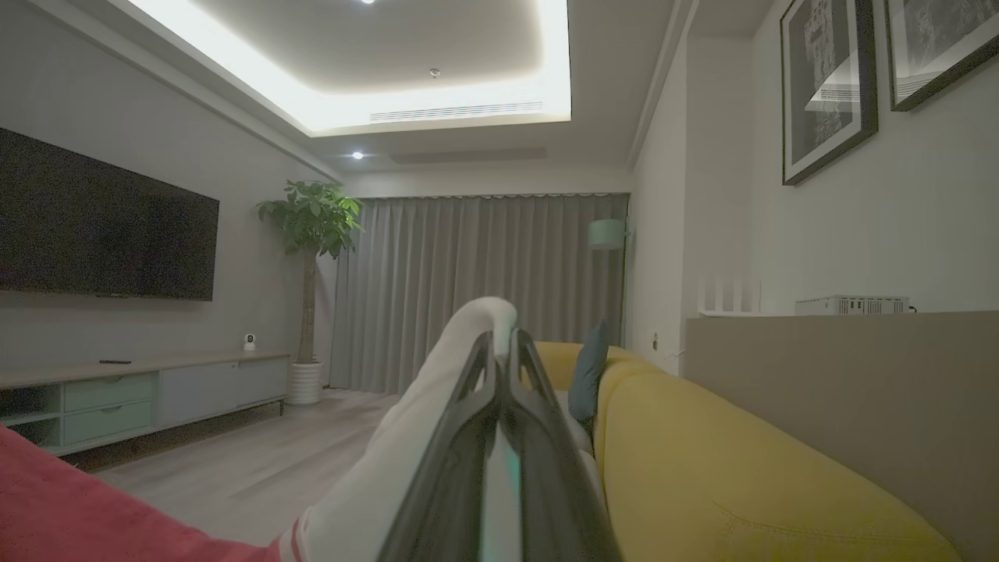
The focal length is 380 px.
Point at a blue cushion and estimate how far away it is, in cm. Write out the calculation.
Position in the image: (586, 382)
Endpoints: (578, 422), (597, 324)
Size in the image = √((597 − 578)² + (422 − 324)²) = 100 px
Real size ≈ 47.5 cm
Distance = focal length × real size ÷ size in the image = 380 × 47.5 ÷ 100 = 180.5 cm
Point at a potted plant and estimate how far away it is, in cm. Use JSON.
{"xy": [310, 226], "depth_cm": 331.7}
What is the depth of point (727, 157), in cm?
167.2
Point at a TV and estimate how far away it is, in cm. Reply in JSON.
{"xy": [101, 235], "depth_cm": 201.9}
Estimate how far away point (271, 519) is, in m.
1.531
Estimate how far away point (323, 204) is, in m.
3.279
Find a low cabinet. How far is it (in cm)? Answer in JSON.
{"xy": [141, 390], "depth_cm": 198.7}
